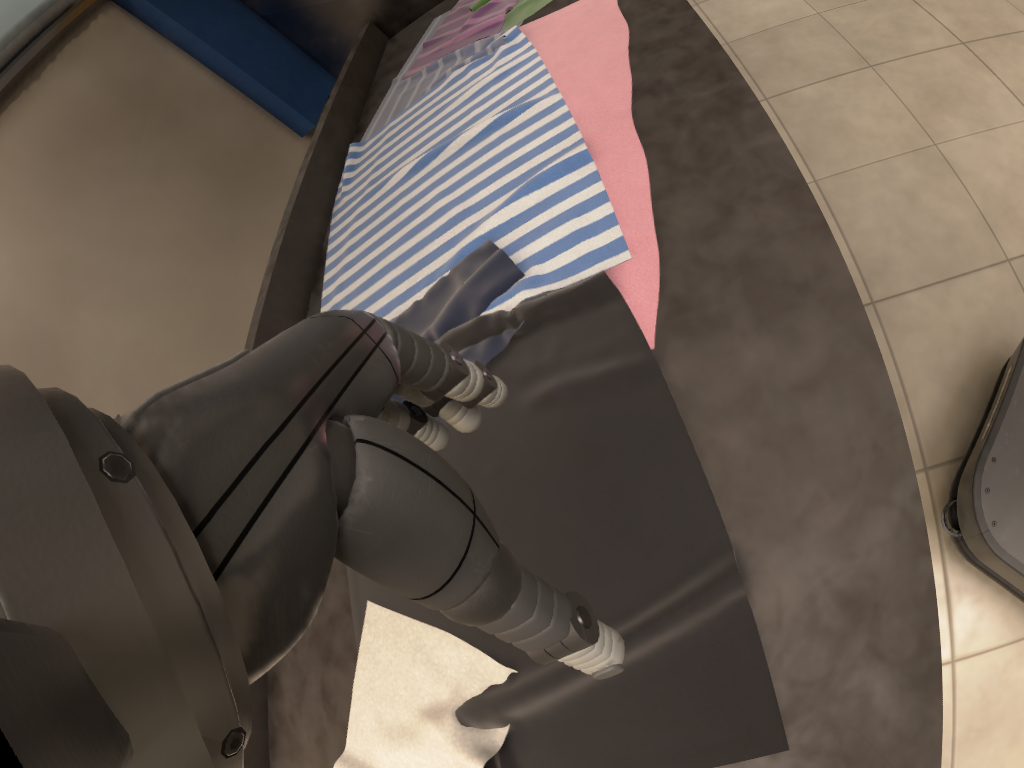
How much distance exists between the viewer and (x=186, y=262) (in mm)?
854

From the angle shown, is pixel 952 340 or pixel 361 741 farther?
pixel 952 340

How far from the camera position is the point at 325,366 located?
3.31 inches

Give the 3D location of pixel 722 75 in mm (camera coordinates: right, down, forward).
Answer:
(230, -338, 449)

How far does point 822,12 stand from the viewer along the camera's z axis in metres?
1.197

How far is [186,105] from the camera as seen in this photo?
2.910 feet

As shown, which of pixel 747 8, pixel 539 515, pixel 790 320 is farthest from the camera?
pixel 747 8

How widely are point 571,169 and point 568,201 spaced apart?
0.151 ft

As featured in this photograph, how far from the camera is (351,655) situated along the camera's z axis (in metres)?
0.455

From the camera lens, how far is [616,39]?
0.575m

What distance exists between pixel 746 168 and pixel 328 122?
83.9 centimetres

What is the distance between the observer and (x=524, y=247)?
515 mm

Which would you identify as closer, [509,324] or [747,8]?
[509,324]

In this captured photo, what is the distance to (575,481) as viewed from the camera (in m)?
0.390

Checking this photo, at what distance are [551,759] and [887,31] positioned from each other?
1991mm

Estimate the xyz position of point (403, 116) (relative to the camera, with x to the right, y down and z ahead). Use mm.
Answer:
(-203, -499, 839)

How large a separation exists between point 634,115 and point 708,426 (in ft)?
1.202

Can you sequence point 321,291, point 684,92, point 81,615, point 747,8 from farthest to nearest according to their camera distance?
1. point 747,8
2. point 321,291
3. point 684,92
4. point 81,615

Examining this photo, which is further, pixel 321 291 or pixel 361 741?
pixel 321 291

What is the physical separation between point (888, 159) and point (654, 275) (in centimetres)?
111.1

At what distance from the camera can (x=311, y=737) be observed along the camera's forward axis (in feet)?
1.459

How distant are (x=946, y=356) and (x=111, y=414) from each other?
1573 millimetres

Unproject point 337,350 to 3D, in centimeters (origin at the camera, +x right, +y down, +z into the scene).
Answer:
(-3.3, -0.6, 9.1)
